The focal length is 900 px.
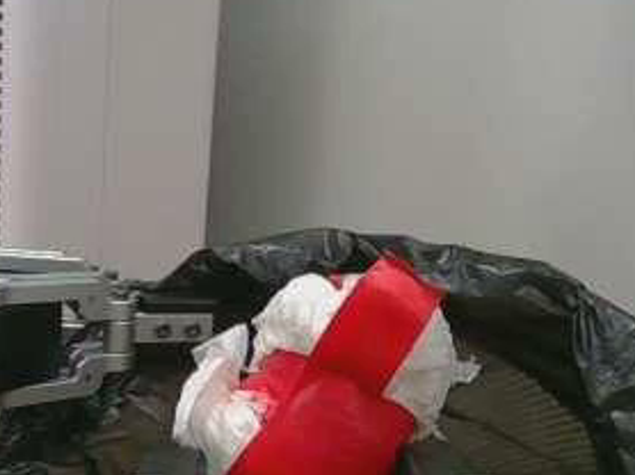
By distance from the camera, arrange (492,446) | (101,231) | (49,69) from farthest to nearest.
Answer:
1. (101,231)
2. (49,69)
3. (492,446)

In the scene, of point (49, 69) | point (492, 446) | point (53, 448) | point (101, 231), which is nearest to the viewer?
point (53, 448)

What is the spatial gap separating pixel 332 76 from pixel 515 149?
11.55 inches

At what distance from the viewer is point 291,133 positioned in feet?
4.279

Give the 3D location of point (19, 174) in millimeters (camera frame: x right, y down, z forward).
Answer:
(-294, -62, 867)

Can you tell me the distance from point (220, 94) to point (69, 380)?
45.47 inches

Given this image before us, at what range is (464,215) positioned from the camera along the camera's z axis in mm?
1138

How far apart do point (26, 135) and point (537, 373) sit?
686mm

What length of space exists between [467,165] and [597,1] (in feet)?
0.791

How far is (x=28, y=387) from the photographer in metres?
0.258

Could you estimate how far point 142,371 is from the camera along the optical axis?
0.973ft

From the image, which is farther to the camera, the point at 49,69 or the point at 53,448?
the point at 49,69

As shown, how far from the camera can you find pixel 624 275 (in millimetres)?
1014

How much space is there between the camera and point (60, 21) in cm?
86.7

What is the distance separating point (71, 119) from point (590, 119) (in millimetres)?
566

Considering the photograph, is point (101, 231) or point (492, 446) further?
point (101, 231)

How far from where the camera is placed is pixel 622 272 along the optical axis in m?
1.016

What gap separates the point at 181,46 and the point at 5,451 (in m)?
0.791

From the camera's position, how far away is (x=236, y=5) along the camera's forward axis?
4.421 feet

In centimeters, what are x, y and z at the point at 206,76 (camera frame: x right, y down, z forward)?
(-13.0, -18.6, 103.9)

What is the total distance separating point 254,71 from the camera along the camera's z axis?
1339 mm

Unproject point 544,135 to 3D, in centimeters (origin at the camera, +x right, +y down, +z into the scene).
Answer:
(26.1, -11.7, 106.0)
